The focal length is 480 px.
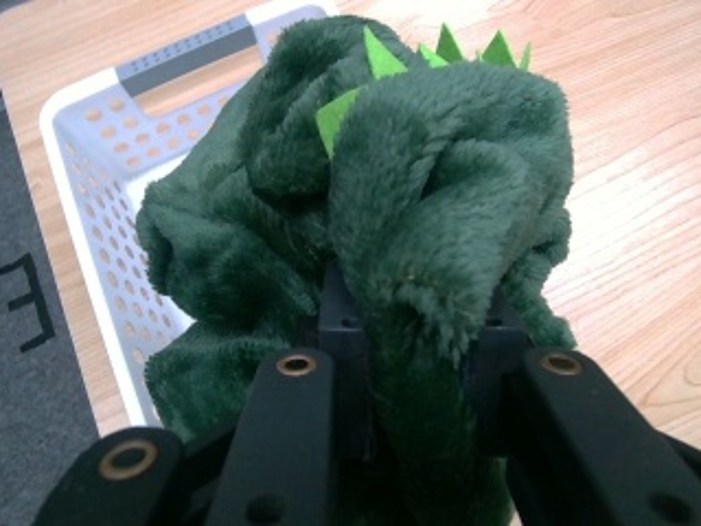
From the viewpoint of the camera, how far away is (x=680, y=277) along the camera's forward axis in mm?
280

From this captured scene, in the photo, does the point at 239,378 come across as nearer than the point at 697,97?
Yes

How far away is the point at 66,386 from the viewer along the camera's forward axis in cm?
87.1

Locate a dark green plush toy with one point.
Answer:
(382, 220)

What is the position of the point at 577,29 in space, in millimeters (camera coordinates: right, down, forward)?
(165, -170, 343)

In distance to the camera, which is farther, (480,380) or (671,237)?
(671,237)

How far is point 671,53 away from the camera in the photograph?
33.2 cm

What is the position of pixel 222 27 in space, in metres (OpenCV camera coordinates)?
(-0.072, -0.132, 0.266)

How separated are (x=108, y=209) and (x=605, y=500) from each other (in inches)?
11.10

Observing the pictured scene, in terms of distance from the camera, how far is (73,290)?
29.8cm

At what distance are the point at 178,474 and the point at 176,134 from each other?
0.28 meters

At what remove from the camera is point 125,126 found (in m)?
0.28

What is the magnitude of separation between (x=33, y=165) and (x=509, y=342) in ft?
1.19

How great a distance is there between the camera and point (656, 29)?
13.36 inches

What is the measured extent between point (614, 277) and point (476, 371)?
247 mm

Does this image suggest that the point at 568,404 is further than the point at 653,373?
No

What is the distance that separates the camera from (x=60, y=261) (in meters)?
0.30

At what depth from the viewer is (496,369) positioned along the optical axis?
7.6 centimetres
